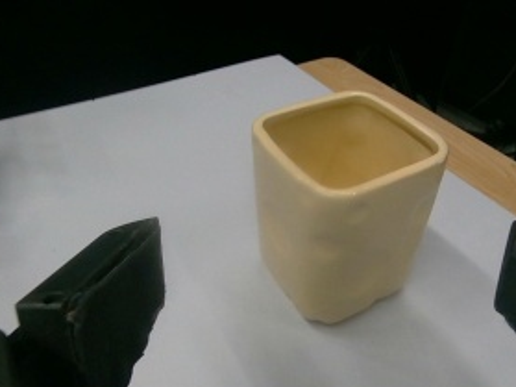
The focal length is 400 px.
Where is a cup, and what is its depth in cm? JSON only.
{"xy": [348, 210], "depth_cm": 17.9}
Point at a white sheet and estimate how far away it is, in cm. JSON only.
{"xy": [37, 186], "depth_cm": 34.9}
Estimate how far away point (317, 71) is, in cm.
55.9
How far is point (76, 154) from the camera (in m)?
0.383
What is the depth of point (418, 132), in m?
0.216
